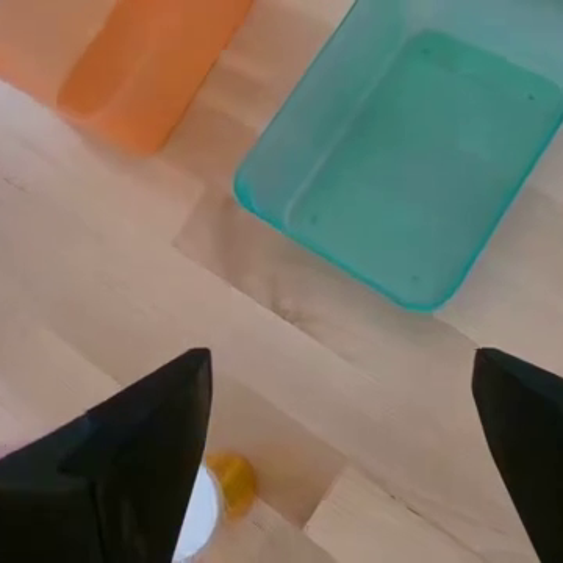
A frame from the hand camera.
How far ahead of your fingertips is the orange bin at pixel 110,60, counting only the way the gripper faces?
33.2cm
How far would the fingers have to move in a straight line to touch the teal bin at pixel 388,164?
23.5cm
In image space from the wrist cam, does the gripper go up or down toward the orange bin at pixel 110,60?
Up
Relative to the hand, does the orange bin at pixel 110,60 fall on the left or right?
Left
